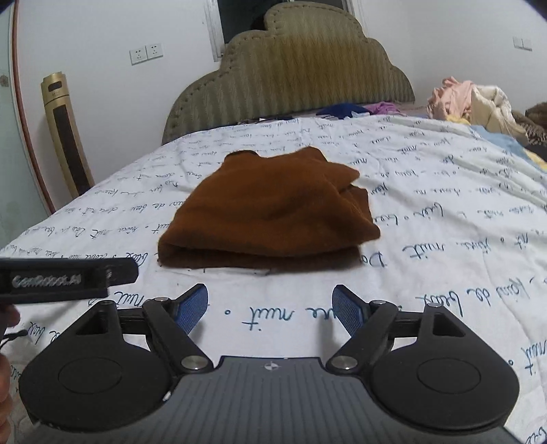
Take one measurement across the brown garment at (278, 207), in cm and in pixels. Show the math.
Physical span ≈ 20.5 cm
Endpoints: (179, 207), (368, 207)
Span in the image = 368 - 179 = 189 px
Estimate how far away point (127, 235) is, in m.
0.293
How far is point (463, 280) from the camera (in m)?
0.162
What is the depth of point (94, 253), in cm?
26.5
